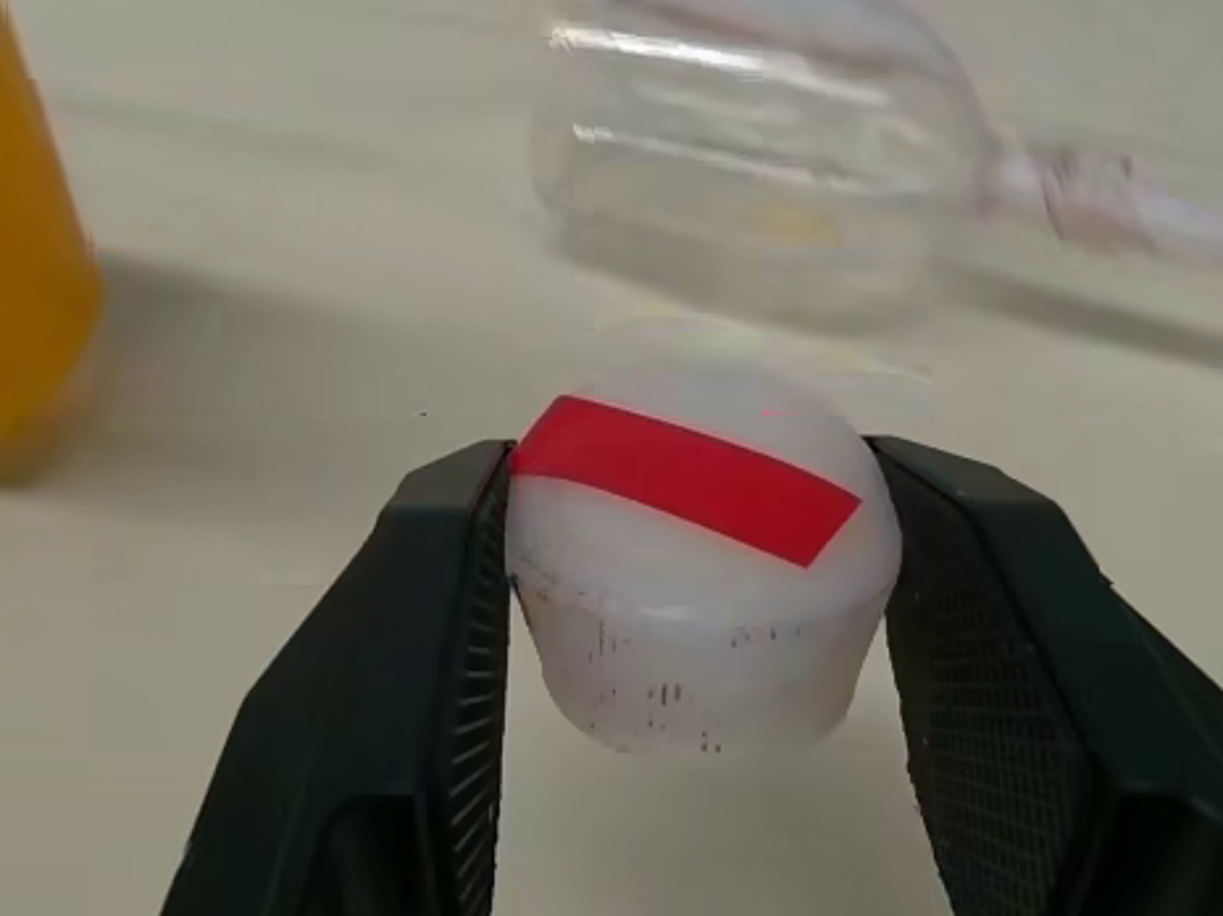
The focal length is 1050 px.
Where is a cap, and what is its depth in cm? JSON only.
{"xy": [695, 548], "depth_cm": 8.1}
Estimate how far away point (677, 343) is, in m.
0.24
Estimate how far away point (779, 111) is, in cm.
22.4
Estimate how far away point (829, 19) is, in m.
0.23
